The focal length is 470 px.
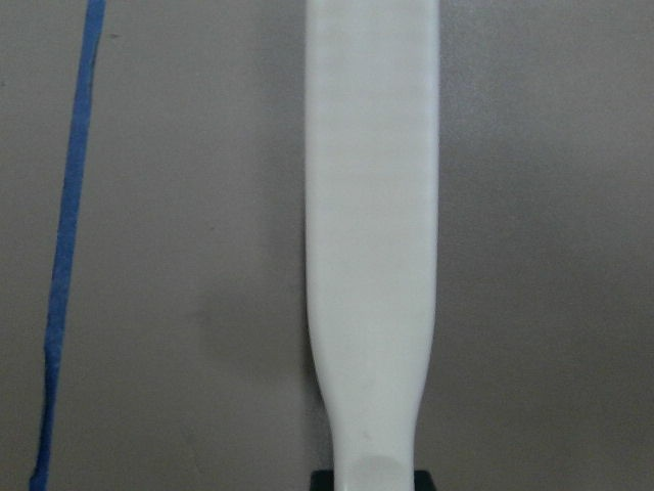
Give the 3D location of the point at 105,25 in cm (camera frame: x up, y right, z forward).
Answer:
(11.1, -11.3, 24.0)

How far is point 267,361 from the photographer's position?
8.68 inches

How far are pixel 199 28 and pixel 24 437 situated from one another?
0.719ft

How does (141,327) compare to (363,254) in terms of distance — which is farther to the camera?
(141,327)

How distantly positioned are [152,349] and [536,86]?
8.56 inches

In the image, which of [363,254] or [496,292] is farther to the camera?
[496,292]

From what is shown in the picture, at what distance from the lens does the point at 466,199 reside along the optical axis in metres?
0.216

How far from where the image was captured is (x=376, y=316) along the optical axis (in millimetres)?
135

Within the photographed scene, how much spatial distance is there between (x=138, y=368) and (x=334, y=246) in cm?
14.3

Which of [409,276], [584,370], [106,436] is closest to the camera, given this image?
[409,276]

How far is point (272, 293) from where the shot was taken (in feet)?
0.729

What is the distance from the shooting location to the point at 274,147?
0.227 metres

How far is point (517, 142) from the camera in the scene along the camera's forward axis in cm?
21.5

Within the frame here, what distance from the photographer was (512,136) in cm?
21.5

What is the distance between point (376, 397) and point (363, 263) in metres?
0.038

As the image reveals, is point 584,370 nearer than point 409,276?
No

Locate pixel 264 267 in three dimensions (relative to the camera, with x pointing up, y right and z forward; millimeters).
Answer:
(-11, -30, 223)

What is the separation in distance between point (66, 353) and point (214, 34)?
17.3 centimetres

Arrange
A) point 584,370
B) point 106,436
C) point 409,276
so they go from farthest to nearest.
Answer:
point 106,436 > point 584,370 > point 409,276

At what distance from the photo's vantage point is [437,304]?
8.43 inches

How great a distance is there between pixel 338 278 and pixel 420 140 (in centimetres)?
4.6

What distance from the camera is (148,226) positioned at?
0.757 ft

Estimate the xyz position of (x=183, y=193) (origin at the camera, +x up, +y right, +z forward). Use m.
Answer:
(0.024, -0.071, 0.230)
